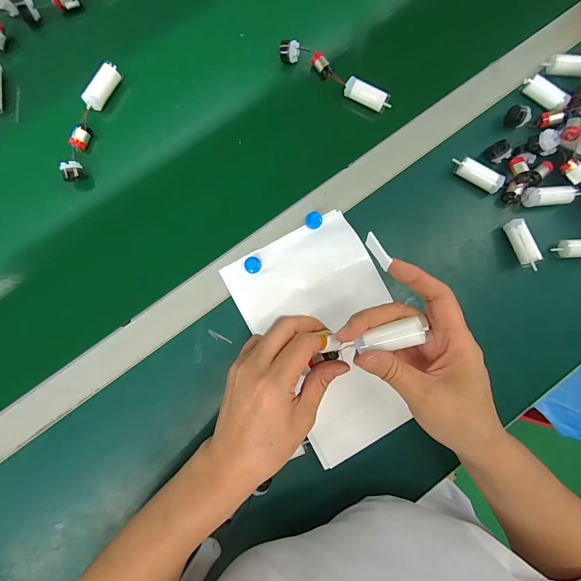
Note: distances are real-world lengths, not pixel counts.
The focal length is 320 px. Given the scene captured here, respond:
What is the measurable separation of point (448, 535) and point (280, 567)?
0.437ft

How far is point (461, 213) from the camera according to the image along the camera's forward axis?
375mm

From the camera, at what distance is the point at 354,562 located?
9.62 inches

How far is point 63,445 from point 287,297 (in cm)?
28.9

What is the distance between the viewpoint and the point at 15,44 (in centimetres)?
38.5

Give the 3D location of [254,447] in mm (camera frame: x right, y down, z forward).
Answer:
(-26, 111, 227)

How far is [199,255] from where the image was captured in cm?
49.0

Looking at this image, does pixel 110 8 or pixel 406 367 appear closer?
pixel 406 367

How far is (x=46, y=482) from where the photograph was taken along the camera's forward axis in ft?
1.121

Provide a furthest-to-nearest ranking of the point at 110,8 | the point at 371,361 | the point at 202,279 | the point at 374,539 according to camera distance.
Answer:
the point at 110,8 > the point at 202,279 > the point at 374,539 > the point at 371,361

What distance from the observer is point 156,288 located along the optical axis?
0.478 meters

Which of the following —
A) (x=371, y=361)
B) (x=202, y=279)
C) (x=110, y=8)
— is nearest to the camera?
(x=371, y=361)

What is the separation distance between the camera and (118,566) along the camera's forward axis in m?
0.244

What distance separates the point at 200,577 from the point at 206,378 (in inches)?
7.45

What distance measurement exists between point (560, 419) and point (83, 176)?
33.75 inches

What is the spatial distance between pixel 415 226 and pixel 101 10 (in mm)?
477

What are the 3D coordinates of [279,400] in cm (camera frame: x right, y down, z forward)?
(-0.8, 7.5, 22.0)

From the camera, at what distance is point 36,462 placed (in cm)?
34.2

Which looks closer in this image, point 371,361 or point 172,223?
point 371,361

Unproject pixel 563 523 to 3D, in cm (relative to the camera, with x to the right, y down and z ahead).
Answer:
(21.3, 18.1, 25.0)

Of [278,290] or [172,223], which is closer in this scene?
[278,290]

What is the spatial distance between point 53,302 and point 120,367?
7.78 inches

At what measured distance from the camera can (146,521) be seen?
0.823 ft
